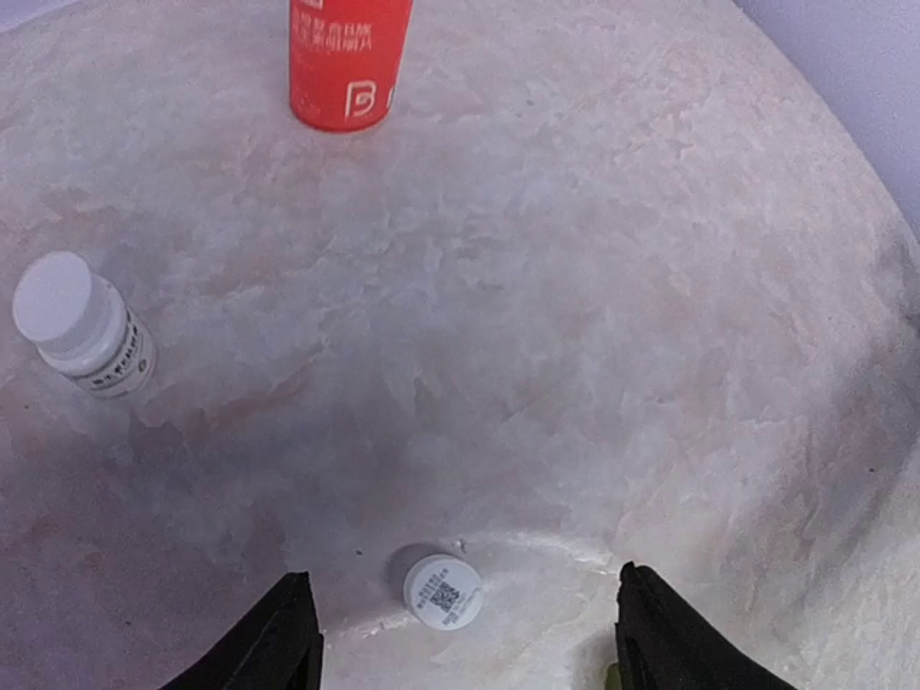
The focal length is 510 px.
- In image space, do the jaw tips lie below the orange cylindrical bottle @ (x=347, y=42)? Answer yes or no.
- Yes.
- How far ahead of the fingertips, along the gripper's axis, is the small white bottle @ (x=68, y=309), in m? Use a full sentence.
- Ignoring sideways offset, the small white bottle @ (x=68, y=309) is ahead of the fingertips along the gripper's axis by 0.043 m.
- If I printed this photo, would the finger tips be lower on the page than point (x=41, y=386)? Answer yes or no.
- Yes.
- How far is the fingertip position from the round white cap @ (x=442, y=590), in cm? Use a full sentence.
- The round white cap @ (x=442, y=590) is located 6.8 cm from the end effector's fingertips.
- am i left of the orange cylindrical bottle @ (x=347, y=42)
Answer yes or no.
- no
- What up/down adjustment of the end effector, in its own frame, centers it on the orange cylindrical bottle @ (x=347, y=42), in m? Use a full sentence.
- The TCP, moving up or down in the end effector's frame to center on the orange cylindrical bottle @ (x=347, y=42), needs to go 0.119 m up.
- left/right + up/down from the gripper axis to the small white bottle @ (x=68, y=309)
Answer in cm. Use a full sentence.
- The in-plane displacement from the gripper axis to the small white bottle @ (x=68, y=309) amounts to 11.1 cm left and 4.7 cm up.
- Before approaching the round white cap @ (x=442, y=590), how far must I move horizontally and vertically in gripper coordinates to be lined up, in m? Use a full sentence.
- Aligning the claw with the round white cap @ (x=442, y=590) in the tool frame takes 0.007 m left and 0.054 m down.
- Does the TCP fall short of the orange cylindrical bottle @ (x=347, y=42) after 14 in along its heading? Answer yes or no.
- no
